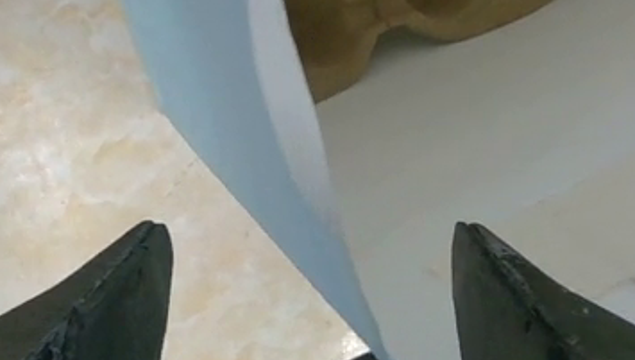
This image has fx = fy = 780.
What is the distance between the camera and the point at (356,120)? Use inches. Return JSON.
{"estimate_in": 12.5}

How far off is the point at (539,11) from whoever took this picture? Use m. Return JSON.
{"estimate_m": 0.374}

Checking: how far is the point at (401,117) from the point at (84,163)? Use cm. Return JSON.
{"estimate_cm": 16.6}

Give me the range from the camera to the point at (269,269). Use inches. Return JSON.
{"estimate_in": 17.4}

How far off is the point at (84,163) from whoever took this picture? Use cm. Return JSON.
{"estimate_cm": 38.1}

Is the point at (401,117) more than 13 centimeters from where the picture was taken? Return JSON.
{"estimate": true}

